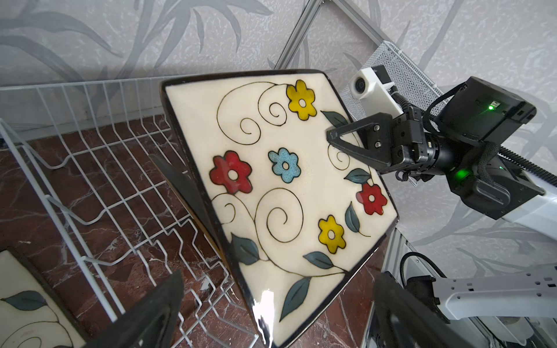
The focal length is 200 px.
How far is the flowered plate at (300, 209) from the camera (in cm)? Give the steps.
Physical span ≈ 21.4 cm
Opposite edges: (234, 73), (337, 294)
Span in pixels = sqrt((337 - 234)^2 + (294 - 73)^2) = 244 px
Depth = focal length * physical span / span in pixels = 200 * 21.4 / 244 = 17.5 cm
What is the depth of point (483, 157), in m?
0.246
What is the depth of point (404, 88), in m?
0.574
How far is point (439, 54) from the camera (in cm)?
52.8
